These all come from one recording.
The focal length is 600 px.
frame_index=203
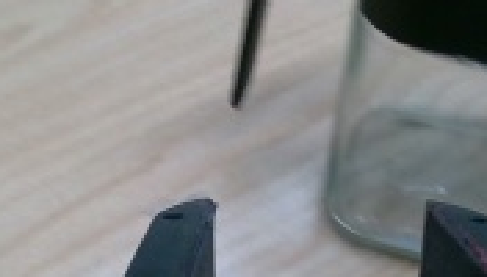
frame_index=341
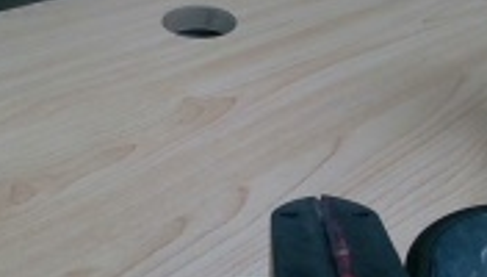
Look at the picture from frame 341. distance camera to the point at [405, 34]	41.4 cm.
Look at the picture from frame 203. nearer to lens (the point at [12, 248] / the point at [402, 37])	The point at [402, 37].
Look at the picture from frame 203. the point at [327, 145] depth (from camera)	20.0 cm.
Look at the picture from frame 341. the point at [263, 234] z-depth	24.9 cm.
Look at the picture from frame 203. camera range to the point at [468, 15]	11.5 cm.
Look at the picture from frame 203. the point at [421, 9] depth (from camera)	11.8 cm.
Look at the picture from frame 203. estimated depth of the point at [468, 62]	12.1 cm.
